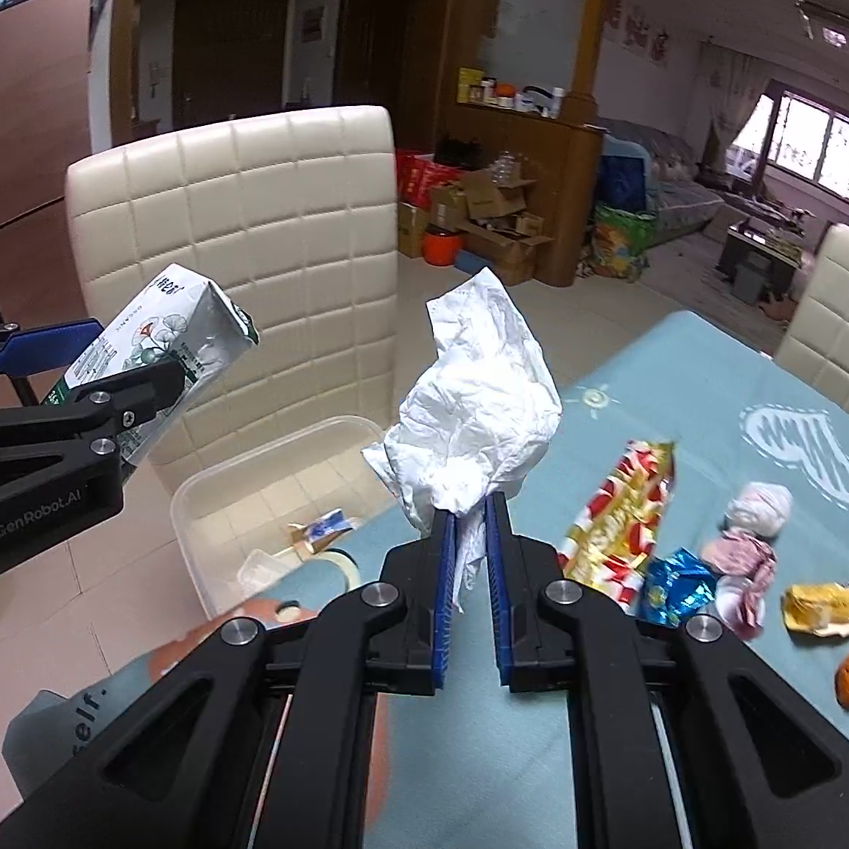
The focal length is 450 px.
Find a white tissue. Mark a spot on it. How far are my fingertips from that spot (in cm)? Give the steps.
Where the fingertips would meet: pixel (472, 517), depth ≈ 12.9 cm
White tissue: pixel (478, 418), depth ≈ 12.9 cm
Forward = object depth - fingertip depth = 12.9 - 12.9 = 0.0 cm
Right of the fingertips ≈ 0.2 cm
Down from the fingertips ≈ -2.9 cm
Straight-line distance = √(forward² + right² + down²) = √(0.0² + 0.2² + (-2.9)²) = 2.9 cm
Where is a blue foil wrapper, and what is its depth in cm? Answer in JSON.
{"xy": [680, 585], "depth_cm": 21.1}
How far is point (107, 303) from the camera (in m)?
0.346
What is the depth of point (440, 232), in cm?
234.3
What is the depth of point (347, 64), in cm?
270.0
